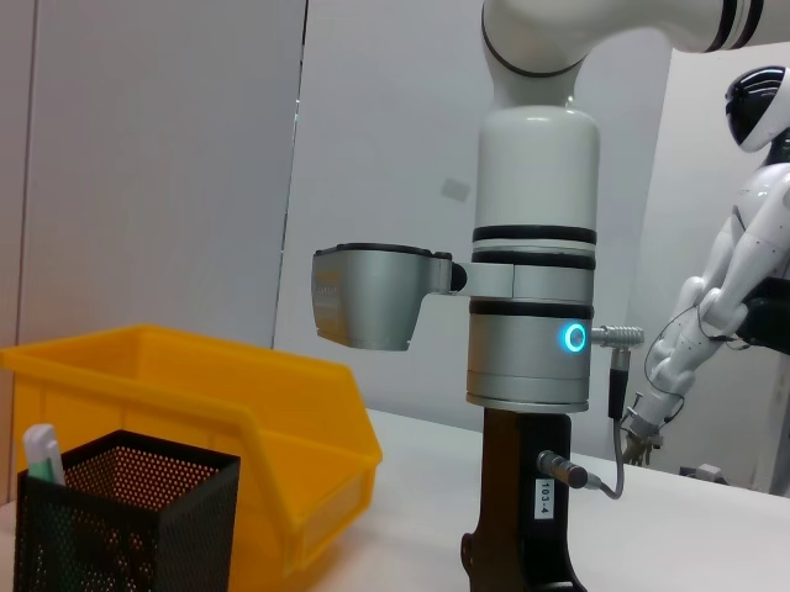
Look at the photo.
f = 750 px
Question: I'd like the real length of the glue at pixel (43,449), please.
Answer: 2.6 cm.

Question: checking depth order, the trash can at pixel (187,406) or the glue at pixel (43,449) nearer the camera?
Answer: The glue.

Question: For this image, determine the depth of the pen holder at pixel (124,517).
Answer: 31.2 cm.

